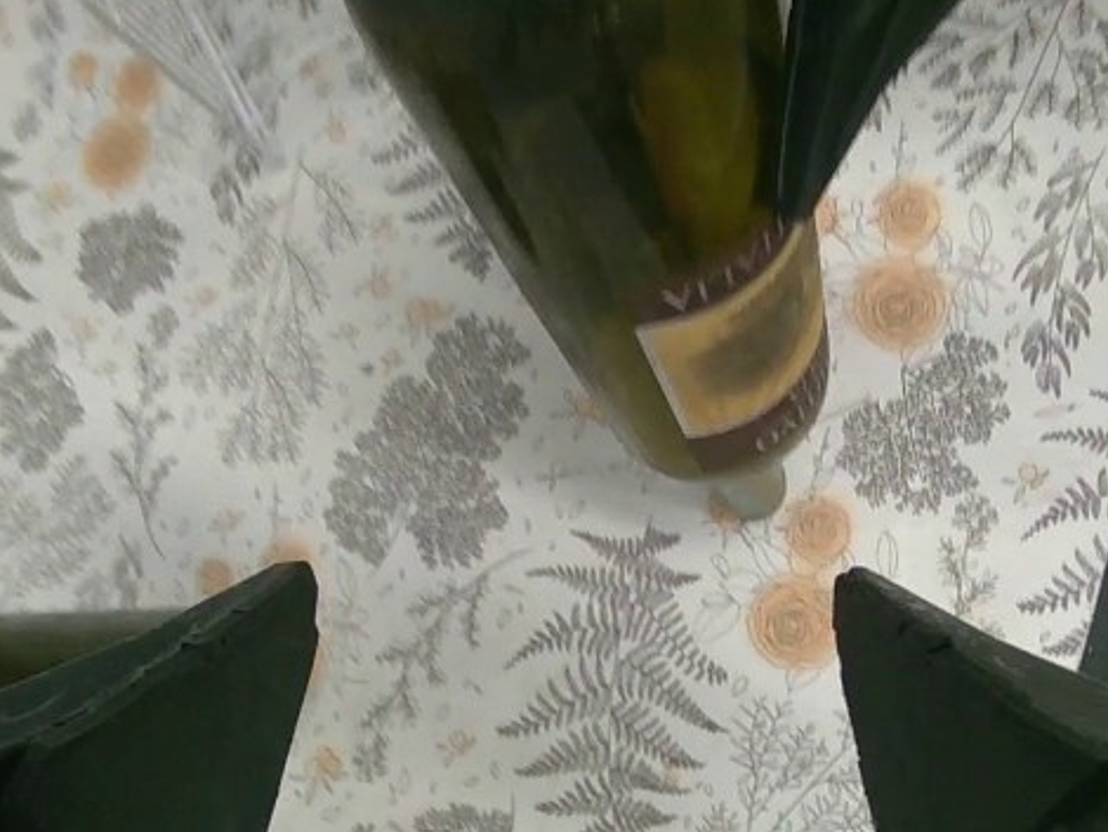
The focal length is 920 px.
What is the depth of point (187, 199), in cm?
48.1
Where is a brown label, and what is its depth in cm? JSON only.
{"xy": [731, 338], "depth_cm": 21.3}
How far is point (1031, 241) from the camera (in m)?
0.398
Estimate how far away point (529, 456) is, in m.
0.429
